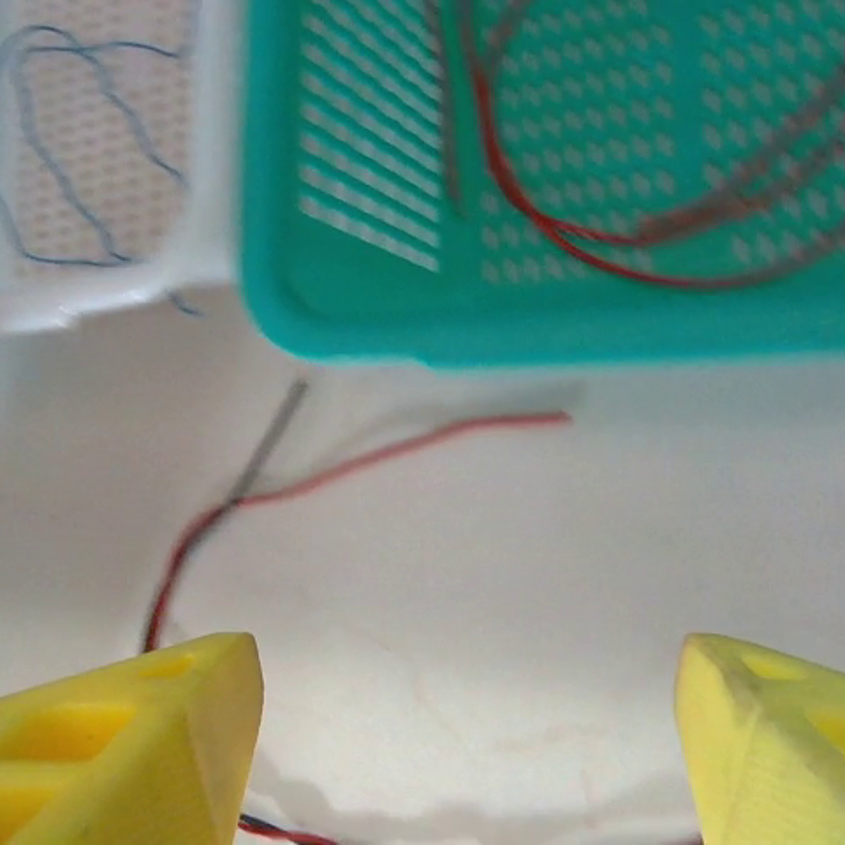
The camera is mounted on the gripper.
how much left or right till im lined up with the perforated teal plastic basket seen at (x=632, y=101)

6.7 cm right

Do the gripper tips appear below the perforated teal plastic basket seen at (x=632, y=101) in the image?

yes

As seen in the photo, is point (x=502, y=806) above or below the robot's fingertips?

below

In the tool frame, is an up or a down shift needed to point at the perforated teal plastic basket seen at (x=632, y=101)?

up

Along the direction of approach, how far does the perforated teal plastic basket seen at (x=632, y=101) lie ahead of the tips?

24.0 cm

